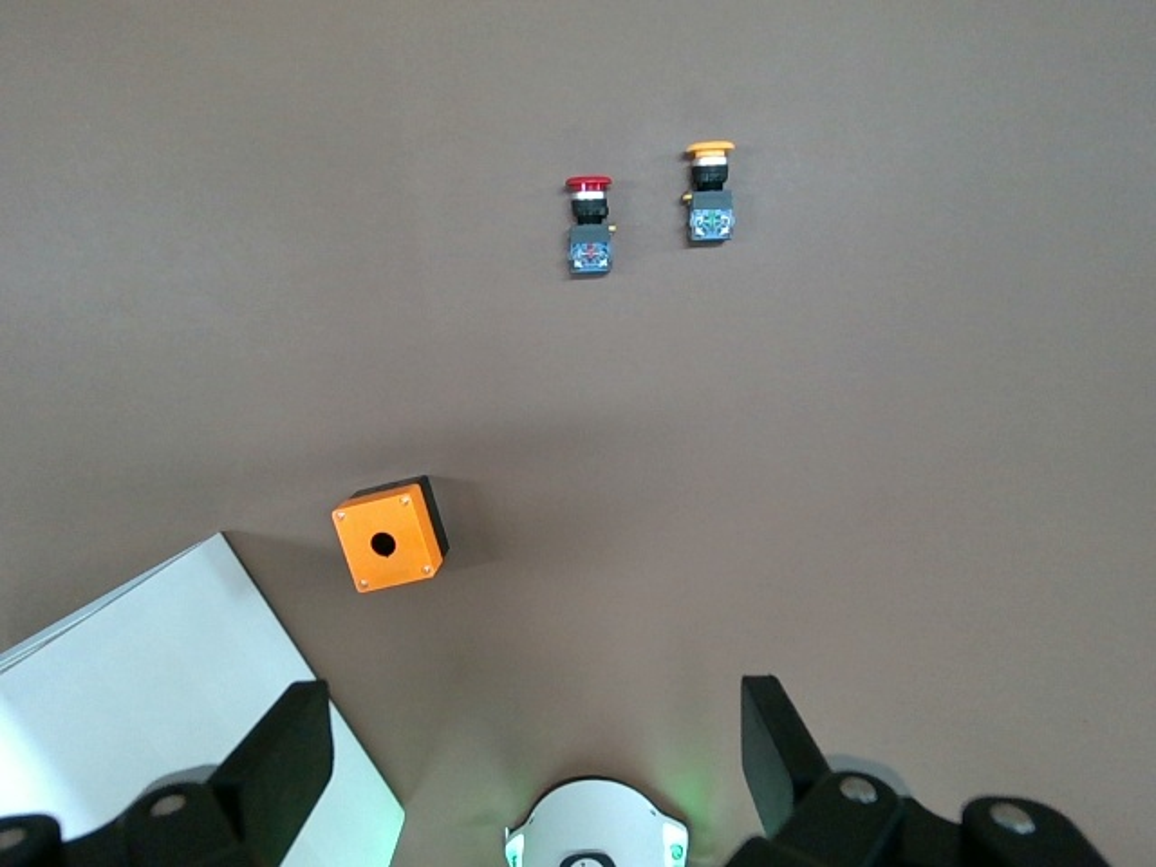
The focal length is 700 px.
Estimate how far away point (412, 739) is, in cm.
70.3
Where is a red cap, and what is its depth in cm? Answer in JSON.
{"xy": [584, 181], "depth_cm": 56.1}
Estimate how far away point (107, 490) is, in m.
0.658
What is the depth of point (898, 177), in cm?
58.0
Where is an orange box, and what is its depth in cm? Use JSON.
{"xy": [391, 531], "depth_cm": 59.3}
